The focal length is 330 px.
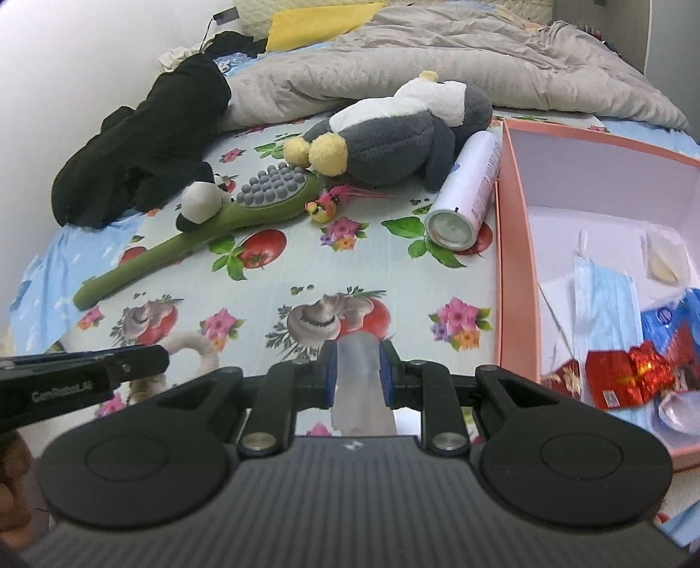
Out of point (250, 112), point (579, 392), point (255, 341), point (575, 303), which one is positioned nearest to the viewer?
point (579, 392)

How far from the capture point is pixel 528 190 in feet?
1.182

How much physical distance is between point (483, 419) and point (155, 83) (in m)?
0.810

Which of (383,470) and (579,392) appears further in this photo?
(579,392)

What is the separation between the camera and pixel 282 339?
31.2 centimetres

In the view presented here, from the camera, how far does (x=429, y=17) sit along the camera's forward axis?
0.786m

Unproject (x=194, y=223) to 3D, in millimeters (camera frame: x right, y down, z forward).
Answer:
(-220, -63, 401)

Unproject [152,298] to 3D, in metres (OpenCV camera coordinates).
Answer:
(-0.280, 0.040, 0.381)

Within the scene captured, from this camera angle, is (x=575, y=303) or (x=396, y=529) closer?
(x=396, y=529)

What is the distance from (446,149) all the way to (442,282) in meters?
0.195

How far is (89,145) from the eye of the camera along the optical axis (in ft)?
1.814

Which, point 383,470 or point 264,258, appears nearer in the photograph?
point 383,470

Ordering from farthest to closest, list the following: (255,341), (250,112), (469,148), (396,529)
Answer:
1. (250,112)
2. (469,148)
3. (255,341)
4. (396,529)

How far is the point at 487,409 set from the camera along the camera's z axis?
0.076m

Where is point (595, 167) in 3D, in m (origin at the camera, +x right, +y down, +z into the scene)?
(0.292, -0.124, 0.301)

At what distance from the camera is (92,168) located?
498mm

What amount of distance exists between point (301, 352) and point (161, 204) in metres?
0.451

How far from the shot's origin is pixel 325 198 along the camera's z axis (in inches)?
16.27

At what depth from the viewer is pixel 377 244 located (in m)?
0.379

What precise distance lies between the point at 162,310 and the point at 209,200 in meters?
0.159

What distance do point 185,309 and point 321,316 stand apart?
0.179m

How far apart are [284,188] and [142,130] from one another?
0.382 meters

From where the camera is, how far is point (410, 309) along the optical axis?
312mm
